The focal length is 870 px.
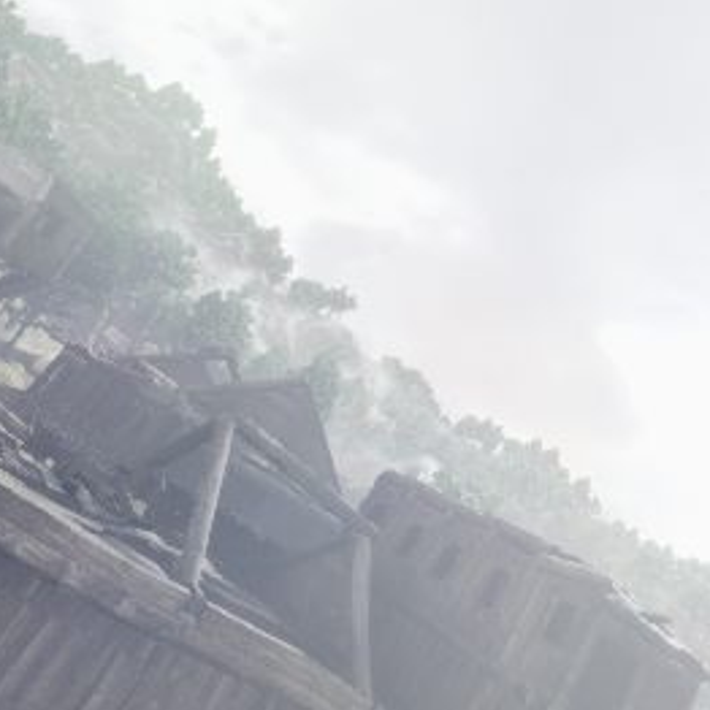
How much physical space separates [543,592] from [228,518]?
8.81 meters

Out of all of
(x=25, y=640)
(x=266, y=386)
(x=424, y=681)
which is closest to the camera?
(x=25, y=640)

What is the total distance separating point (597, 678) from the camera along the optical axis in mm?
26192

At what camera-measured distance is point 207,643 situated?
18613 mm

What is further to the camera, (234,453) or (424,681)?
(234,453)

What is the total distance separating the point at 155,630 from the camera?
18198mm

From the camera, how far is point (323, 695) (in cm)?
1972

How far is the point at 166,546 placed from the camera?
2285cm

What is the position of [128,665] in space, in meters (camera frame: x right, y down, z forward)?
(-3.61, 5.15, 18.15)

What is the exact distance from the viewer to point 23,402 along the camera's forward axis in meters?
43.3

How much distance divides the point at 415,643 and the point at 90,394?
2464 cm

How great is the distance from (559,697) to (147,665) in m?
10.1

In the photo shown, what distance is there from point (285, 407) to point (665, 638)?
1962 cm

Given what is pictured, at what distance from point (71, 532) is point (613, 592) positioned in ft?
47.7

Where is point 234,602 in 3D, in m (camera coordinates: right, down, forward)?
(-2.20, 4.98, 21.17)

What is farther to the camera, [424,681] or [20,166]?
[20,166]

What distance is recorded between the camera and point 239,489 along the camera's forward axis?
3816 centimetres

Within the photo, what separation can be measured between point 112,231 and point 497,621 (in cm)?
3702

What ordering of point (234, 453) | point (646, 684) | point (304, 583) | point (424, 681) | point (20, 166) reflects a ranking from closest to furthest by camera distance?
point (424, 681) → point (304, 583) → point (646, 684) → point (20, 166) → point (234, 453)

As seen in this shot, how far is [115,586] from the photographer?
1789 cm

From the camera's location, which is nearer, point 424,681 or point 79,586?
point 79,586

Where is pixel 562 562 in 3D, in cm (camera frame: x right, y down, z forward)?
(540, 501, 2262)

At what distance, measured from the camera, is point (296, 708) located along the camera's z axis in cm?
1947
